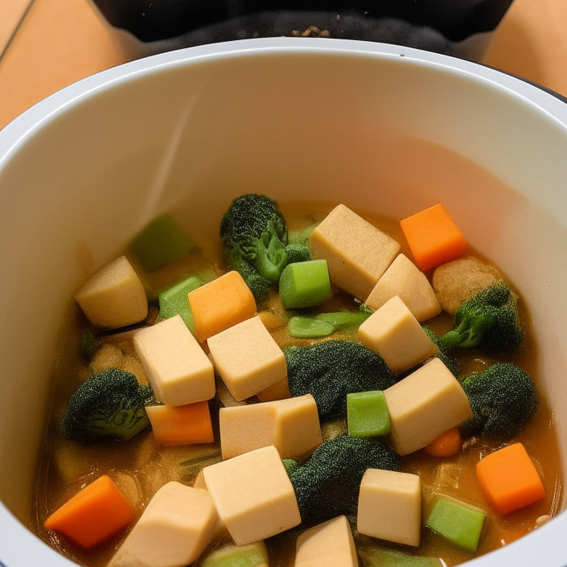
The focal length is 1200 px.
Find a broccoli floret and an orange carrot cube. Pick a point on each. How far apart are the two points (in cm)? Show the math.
Broccoli floret: pixel (334, 373), depth ≈ 37.8 cm
Orange carrot cube: pixel (92, 513), depth ≈ 35.9 cm
Offset in the image plane ≈ 8.5 cm
Depth offset = 37.8 - 35.9 = 1.9 cm
Straight-line distance = √(offset in the image plane² + depth offset²) = √(8.5² + 1.9²) = 8.7 cm
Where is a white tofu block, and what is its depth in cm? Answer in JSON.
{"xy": [172, 528], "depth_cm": 33.8}
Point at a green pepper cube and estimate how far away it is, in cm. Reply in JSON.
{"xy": [394, 566], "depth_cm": 35.0}
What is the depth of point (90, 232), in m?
0.406
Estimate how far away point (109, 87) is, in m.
0.383
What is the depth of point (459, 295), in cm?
40.4
